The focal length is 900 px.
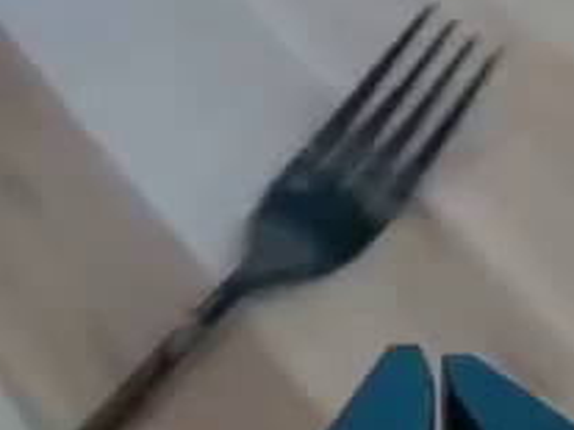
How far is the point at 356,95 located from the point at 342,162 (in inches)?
0.62

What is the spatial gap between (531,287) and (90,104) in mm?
100

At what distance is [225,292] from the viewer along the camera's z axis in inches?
7.03

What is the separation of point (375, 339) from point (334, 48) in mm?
65

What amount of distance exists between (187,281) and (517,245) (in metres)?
0.066

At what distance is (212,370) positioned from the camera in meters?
0.174

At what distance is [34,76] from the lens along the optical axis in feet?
0.663

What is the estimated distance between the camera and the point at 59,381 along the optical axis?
17.7 centimetres

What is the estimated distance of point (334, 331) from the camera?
17.4 centimetres

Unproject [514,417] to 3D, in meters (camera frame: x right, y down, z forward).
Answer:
(0.021, 0.019, 0.081)

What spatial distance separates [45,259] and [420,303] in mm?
76

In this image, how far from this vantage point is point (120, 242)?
7.32 inches

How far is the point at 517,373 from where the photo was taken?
16.7 cm

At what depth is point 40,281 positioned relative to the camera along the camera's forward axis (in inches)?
7.28

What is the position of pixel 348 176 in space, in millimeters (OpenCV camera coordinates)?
(13, -8, 184)

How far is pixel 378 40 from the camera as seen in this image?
19.6cm

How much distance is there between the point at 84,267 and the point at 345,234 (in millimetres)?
53

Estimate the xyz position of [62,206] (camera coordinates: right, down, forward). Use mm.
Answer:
(-46, -2, 190)
